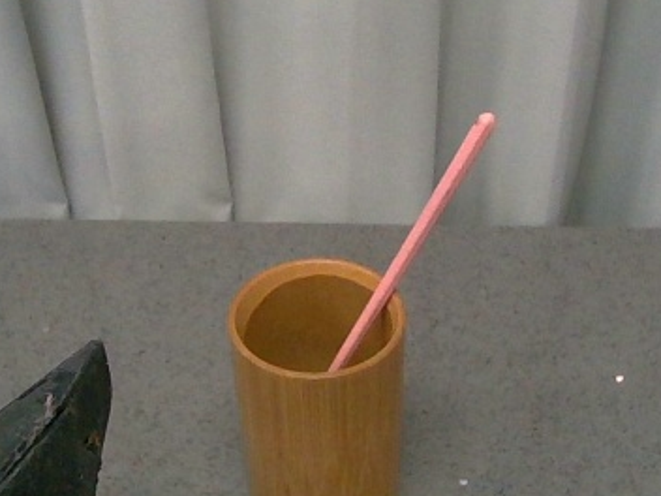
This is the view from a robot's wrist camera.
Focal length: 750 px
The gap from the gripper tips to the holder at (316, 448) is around 10 inches.
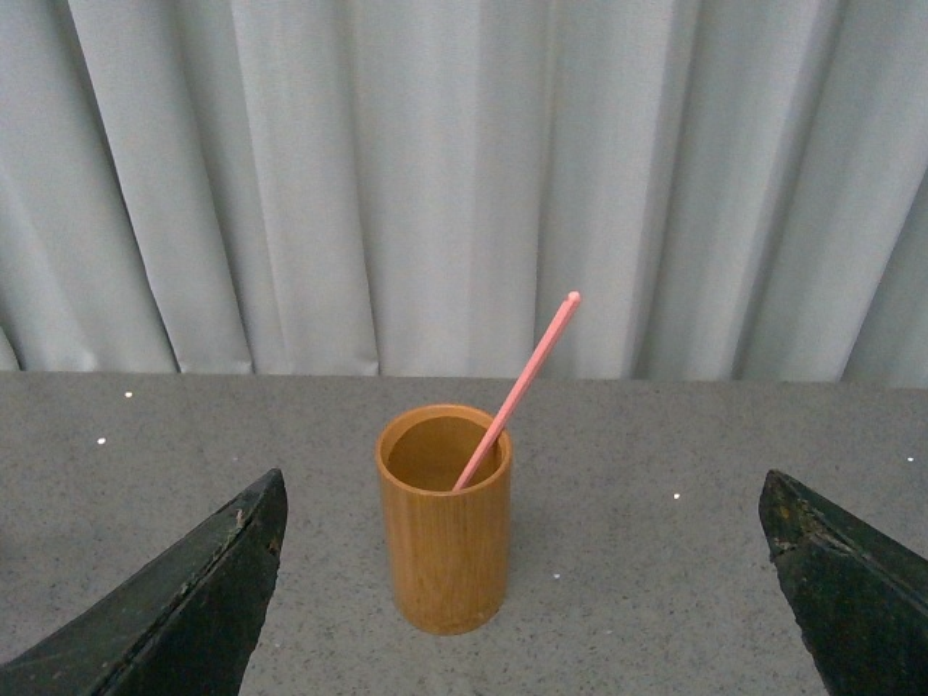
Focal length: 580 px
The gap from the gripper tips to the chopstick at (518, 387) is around 10 inches.
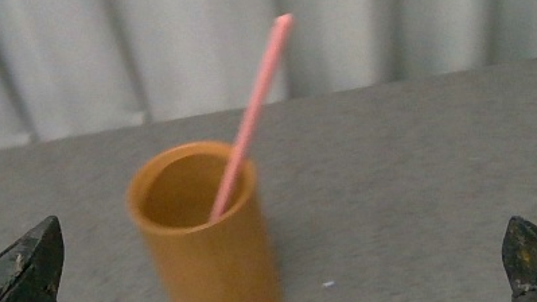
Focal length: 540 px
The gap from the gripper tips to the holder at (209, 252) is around 9 inches.
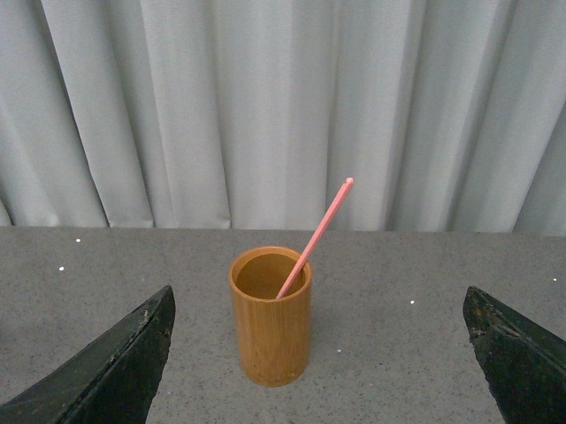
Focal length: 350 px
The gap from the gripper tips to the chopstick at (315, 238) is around 10 inches.
